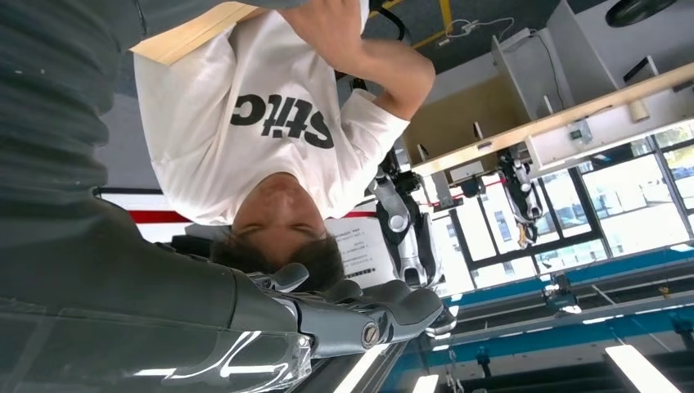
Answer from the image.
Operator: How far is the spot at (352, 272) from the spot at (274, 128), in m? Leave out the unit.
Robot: 6.763
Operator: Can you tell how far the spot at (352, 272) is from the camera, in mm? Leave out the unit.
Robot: 7191
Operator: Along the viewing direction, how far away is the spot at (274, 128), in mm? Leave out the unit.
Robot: 620
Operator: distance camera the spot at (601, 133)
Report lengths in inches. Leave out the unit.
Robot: 94.7
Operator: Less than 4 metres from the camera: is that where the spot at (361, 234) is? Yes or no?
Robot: no
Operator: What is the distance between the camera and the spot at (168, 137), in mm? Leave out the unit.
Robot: 580
